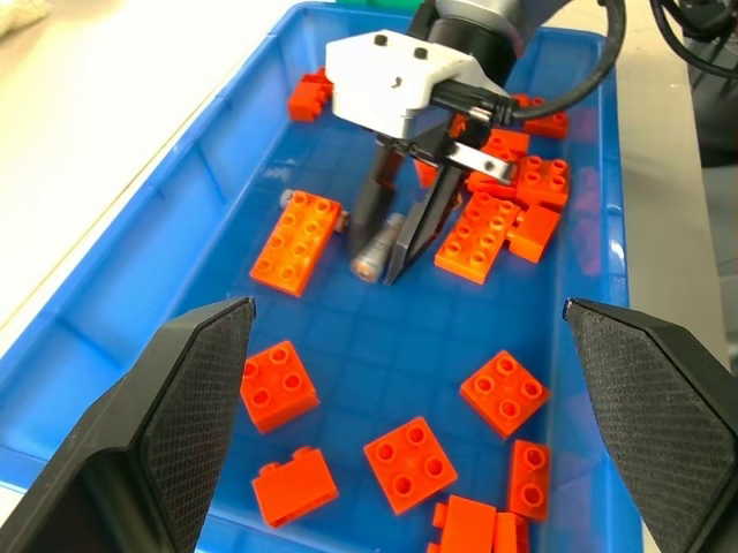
Question: The spot at pixel (698,389) — depth (inches)? Return JSON.
Answer: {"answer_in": 2.4}

Question: What's the range from the camera to the spot at pixel (114,213) (inches)? Return JSON.
Answer: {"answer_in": 11.1}

Question: What's the depth to the spot at pixel (458,257) (inches)? Return JSON.
Answer: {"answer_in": 9.9}

Question: Estimate depth: the spot at pixel (174,283). Use inches. Return JSON.
Answer: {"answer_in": 9.6}

Question: From the camera's point of view, which is nearer: the spot at pixel (345,207) or the spot at pixel (586,86)? Return JSON.
Answer: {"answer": "spot at pixel (586,86)"}

Question: What's the depth to the spot at pixel (157,294) (inches)? Return JSON.
Answer: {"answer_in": 9.2}

Question: What distance is there between the spot at pixel (586,86) and the spot at pixel (174,283) (inches)? Return JSON.
Answer: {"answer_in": 8.6}

